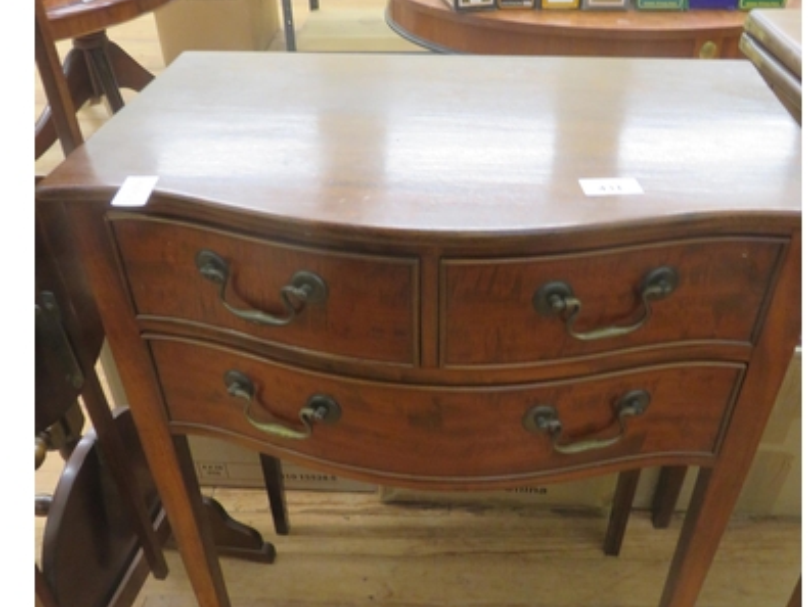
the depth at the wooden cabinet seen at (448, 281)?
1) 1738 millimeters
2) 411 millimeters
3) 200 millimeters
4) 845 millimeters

4

